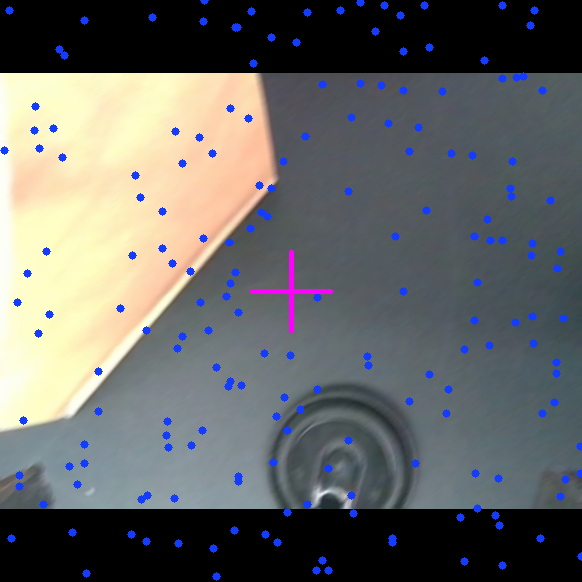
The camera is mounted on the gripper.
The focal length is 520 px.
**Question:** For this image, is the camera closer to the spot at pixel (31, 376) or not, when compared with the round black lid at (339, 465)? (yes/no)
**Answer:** yes

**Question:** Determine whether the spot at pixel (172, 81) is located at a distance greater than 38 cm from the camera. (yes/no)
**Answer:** no

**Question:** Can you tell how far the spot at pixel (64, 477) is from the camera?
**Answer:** The depth is 33.0 cm.

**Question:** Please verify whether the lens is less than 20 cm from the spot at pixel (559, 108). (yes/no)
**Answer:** no

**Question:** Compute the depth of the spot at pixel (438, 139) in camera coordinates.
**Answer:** That's 35.3 cm.

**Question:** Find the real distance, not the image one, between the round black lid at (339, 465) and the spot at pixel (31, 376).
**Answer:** 17.7 cm

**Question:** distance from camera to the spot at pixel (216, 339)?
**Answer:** 33.9 cm or so.

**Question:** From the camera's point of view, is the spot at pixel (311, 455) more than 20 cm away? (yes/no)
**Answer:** yes

